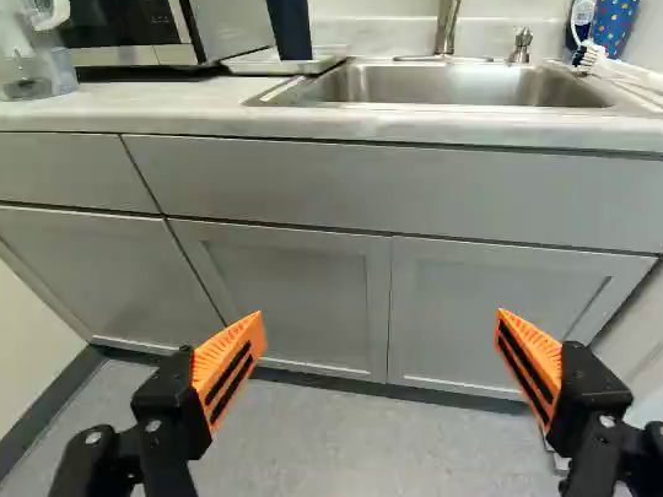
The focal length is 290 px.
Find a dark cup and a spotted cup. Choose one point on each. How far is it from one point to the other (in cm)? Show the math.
Dark cup: pixel (289, 15), depth ≈ 58.5 cm
Spotted cup: pixel (615, 23), depth ≈ 62.6 cm
Gap across the image ≈ 70.5 cm
Depth gap = 62.6 - 58.5 = 4.1 cm
Total distance = √(gap across the image² + depth gap²) = √(70.5² + 4.1²) = 70.6 cm
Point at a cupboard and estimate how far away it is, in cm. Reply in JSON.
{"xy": [298, 297], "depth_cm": 69.8}
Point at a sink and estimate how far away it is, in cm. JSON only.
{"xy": [488, 87], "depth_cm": 74.8}
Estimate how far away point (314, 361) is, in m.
0.900
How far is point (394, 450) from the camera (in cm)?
84.9
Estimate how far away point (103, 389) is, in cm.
97.1
